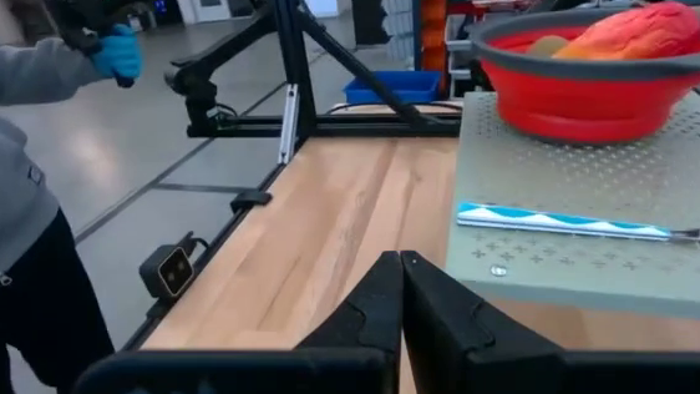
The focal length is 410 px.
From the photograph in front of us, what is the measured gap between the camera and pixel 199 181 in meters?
2.522

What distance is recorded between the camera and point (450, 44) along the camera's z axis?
208.6 centimetres

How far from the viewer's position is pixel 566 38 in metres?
0.412

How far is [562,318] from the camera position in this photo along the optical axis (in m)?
0.370

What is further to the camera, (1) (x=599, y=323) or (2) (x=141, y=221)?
(2) (x=141, y=221)

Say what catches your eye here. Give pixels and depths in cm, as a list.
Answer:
- bowl [605, 90]: 27.5 cm

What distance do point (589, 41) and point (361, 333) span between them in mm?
314

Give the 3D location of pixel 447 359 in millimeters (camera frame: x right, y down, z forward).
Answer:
(16, 26, 65)

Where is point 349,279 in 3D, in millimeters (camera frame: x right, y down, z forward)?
(0, 93, 449)

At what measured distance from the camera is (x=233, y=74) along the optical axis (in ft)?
15.372

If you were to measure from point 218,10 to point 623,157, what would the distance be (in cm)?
634.4

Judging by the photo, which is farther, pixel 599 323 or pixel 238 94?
pixel 238 94

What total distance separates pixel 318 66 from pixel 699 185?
4525mm

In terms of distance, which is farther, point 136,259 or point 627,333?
point 136,259

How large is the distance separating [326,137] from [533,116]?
50.5 cm

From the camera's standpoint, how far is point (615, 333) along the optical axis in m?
0.349

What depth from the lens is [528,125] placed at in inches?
13.25

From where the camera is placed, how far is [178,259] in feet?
1.492
